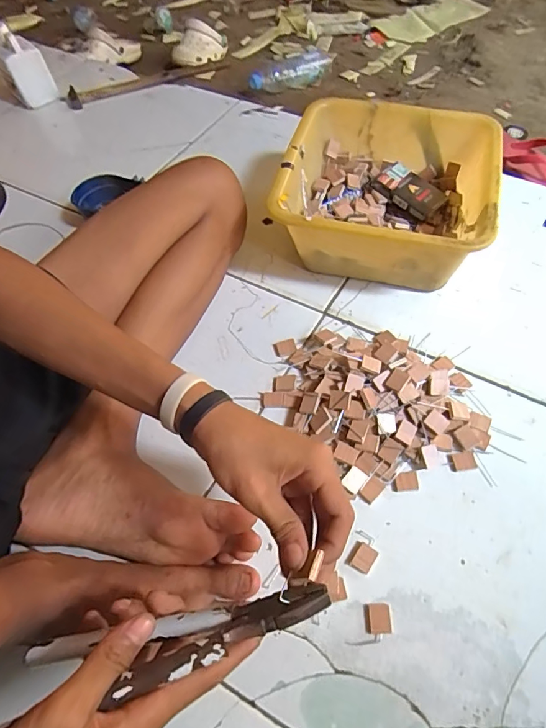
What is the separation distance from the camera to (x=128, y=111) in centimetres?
93.6

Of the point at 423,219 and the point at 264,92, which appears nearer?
the point at 423,219

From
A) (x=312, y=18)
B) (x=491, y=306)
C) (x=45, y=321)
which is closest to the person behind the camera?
(x=45, y=321)

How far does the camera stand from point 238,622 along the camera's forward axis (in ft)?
1.000

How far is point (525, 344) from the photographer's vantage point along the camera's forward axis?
54.4cm

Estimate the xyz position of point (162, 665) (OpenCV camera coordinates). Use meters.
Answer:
(-0.066, 0.186, 0.288)

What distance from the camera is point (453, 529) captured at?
17.55 inches

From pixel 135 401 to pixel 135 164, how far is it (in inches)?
26.97

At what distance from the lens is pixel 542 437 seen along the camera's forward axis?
0.481m

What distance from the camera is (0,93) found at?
3.237 feet

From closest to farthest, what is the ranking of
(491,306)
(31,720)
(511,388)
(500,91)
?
1. (31,720)
2. (511,388)
3. (491,306)
4. (500,91)

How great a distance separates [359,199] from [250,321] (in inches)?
9.56

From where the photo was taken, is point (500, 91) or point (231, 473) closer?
point (231, 473)

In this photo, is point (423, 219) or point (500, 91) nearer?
point (423, 219)

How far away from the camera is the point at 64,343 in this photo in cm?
36.7

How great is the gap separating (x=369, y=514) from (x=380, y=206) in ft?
1.419

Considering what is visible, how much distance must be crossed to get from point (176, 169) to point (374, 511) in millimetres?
492

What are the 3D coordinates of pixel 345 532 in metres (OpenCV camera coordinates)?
(0.052, 0.118, 0.312)

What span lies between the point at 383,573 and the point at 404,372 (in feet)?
0.703

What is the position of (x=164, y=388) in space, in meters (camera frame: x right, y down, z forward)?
(-0.079, 0.019, 0.351)

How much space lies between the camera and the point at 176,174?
0.600m

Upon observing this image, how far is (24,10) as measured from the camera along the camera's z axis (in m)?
1.566

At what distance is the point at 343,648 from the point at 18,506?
0.322 meters
